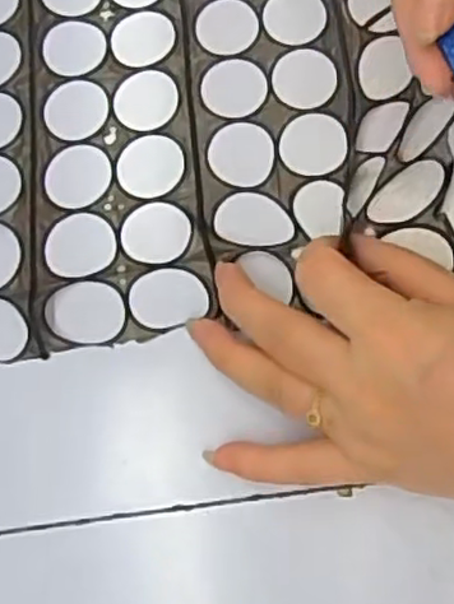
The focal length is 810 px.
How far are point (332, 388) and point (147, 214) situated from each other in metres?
0.118

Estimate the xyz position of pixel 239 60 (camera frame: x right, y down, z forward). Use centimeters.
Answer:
(0.5, -11.4, 37.0)

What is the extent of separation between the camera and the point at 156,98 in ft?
1.221

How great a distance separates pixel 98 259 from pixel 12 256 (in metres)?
0.038

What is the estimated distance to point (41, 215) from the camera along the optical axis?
37.1 cm

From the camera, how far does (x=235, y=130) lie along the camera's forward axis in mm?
366

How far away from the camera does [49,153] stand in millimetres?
375

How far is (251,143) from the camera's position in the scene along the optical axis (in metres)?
0.364

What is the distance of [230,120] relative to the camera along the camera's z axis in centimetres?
36.6

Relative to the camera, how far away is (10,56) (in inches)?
15.13

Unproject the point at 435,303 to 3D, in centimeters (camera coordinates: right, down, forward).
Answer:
(7.6, 0.0, 29.5)

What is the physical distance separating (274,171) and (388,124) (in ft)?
0.184

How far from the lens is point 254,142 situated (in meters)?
0.364

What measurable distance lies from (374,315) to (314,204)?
8.4 cm

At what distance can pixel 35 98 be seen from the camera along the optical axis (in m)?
0.380

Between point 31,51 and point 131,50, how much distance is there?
0.049m

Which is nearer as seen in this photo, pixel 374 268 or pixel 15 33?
pixel 374 268

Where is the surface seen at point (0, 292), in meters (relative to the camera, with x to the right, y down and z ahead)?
(-0.098, -0.006, 0.366)

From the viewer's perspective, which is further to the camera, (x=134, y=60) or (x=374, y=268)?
(x=134, y=60)

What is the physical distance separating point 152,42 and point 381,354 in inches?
7.47
